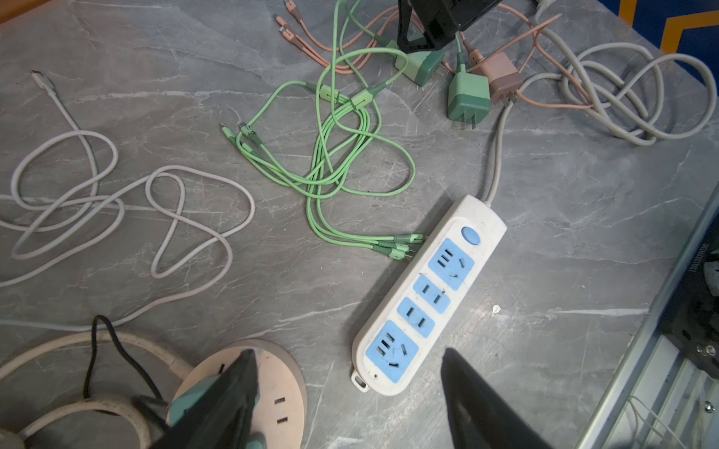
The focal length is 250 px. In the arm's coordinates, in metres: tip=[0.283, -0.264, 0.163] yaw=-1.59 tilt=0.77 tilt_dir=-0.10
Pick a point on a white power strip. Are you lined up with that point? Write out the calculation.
White power strip: at (395, 339)
Going straight down, the gripper lands at: (334, 328)
Offset right in the picture ~ 0.051 m
Offset up in the picture ~ -0.006 m
Picture right, in the arm's axes = (cos(yaw), sin(yaw)) = (cos(-1.59), sin(-1.59)) = (-0.019, -1.000)
Picture up, in the arm's axes = (-sin(yaw), cos(yaw)) = (1.000, -0.019)
Move = offset right * picture right + offset up * picture up = 0.051 * (-0.019, -1.000) + (-0.006) * (1.000, -0.019) = (-0.007, -0.051) m
Target = tip + move = (0.283, -0.264) + (-0.007, -0.051) = (0.276, -0.315) m
Length of the move = sqrt((-0.007)**2 + (-0.051)**2) = 0.051 m
Lined up (within 0.02 m)? 0.051 >= 0.02, so no
